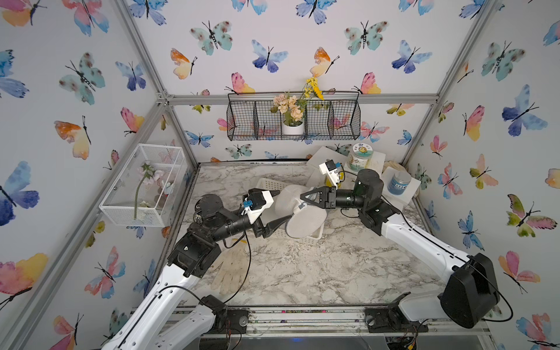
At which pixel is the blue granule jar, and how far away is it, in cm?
(397, 185), 86.2 cm
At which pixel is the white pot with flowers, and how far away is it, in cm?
(291, 107), 82.4 cm
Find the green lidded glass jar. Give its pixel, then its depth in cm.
(362, 152), 83.6 cm
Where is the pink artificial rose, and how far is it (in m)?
(147, 174), 0.756 m
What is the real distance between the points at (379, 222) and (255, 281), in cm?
53.0
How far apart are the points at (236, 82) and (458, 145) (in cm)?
99.1
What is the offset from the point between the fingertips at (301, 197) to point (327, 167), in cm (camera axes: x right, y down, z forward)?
8.0, -9.1, -0.9
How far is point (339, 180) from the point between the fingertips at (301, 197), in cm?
12.9
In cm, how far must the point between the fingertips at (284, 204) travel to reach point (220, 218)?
18.2
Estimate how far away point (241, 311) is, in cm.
76.8
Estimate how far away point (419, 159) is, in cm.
119.7
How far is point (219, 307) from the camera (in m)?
0.662
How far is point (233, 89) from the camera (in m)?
0.957
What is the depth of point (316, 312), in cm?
77.9
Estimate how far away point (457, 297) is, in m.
0.424
